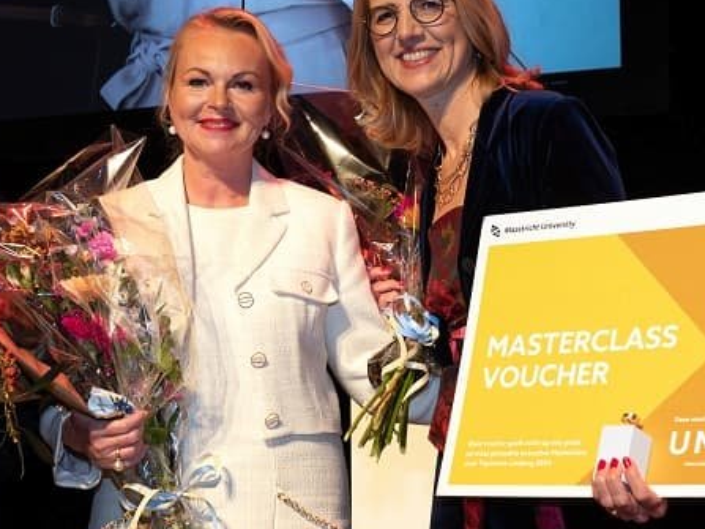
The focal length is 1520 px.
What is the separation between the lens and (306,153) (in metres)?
2.57

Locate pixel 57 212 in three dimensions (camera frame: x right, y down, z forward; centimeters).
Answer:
(-45, -8, 231)

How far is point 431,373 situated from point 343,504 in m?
0.25

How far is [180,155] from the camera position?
2.53 meters

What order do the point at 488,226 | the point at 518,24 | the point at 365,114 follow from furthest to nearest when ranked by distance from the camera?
1. the point at 518,24
2. the point at 365,114
3. the point at 488,226

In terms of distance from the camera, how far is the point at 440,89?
240 cm

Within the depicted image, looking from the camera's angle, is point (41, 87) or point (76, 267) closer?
point (76, 267)

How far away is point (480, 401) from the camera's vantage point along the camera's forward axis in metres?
2.04

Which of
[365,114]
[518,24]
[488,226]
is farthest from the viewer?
[518,24]

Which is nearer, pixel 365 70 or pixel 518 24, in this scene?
pixel 365 70

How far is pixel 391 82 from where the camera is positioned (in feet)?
8.12

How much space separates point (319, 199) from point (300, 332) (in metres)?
0.25

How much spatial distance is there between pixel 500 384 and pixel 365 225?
1.84 feet

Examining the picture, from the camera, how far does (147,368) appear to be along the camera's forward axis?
222 centimetres

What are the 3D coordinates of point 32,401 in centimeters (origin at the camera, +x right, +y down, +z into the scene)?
(-50, 21, 234)

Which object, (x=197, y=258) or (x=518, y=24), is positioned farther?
(x=518, y=24)

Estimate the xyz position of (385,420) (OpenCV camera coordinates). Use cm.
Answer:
(5, 24, 238)

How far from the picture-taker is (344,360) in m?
2.44

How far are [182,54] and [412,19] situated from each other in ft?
1.24

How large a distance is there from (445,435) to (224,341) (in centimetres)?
37

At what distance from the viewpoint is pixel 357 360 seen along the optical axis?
2435 mm

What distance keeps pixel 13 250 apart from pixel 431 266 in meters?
0.64

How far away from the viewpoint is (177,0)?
5086 mm
